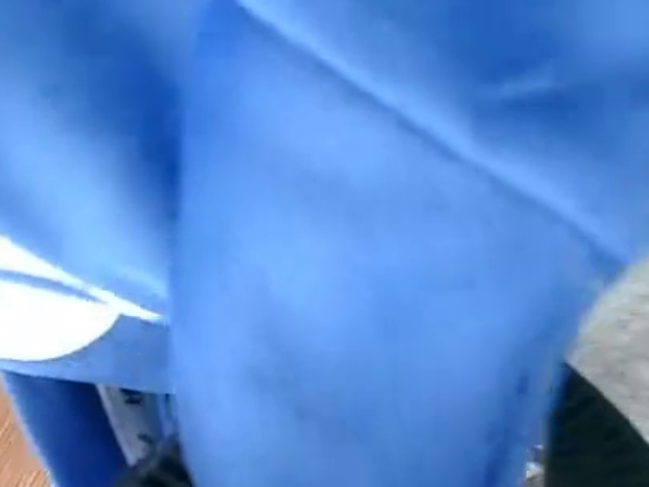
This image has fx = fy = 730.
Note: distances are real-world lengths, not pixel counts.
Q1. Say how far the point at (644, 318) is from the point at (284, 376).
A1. Around 10.1 cm, point to point.

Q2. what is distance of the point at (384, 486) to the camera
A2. I'd say 8.5 cm.

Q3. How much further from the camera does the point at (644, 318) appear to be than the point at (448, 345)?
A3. Roughly 7.1 cm.

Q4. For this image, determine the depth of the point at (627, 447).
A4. Close to 10.0 cm.

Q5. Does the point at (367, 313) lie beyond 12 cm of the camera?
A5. No

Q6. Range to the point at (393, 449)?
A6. Estimated at 8.5 cm.

